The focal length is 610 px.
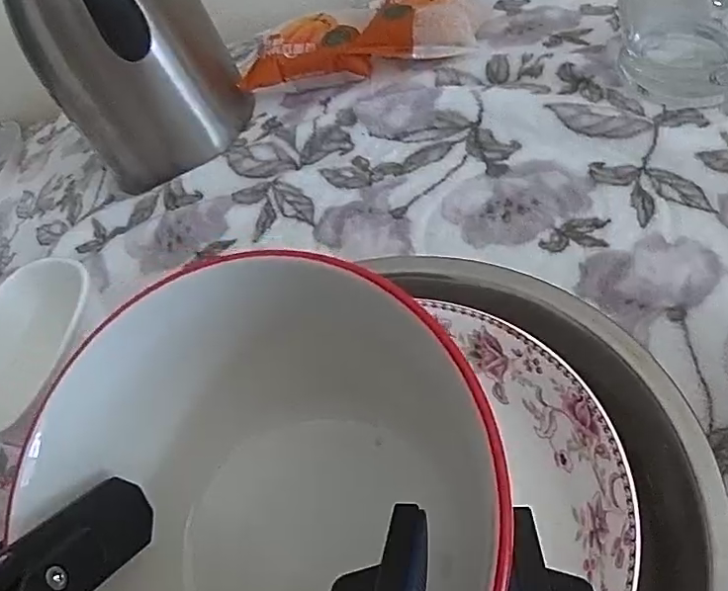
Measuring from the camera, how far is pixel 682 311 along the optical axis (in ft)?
0.775

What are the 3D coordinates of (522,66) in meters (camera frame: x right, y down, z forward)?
(0.097, -0.150, 0.364)

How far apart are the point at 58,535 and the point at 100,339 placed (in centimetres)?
4.7

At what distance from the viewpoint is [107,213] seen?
432mm

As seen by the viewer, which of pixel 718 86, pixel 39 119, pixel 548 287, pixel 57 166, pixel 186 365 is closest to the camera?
pixel 186 365

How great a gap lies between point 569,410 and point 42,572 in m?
0.156

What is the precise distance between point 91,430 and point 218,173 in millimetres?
292

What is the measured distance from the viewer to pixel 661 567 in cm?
14.1

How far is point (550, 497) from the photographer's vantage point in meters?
0.183

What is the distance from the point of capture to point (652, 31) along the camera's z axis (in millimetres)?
290

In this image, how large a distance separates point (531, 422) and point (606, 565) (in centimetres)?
5.9

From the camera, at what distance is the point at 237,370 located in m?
0.155

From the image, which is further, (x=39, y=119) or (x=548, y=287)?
(x=39, y=119)

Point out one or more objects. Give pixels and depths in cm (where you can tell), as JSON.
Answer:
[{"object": "white square bowl", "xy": [18, 349], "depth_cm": 34.3}, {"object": "steel basin", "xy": [681, 458], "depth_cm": 15.2}, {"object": "steel thermos jug", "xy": [107, 13], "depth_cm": 29.2}, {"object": "glass mug", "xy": [690, 3]}, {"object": "floral plate", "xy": [572, 438], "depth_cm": 18.2}]

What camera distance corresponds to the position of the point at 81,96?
1.224 feet

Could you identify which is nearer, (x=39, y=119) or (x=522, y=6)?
(x=522, y=6)

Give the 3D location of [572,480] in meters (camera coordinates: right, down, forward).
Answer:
(0.065, 0.058, 0.177)

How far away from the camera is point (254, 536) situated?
0.153 metres
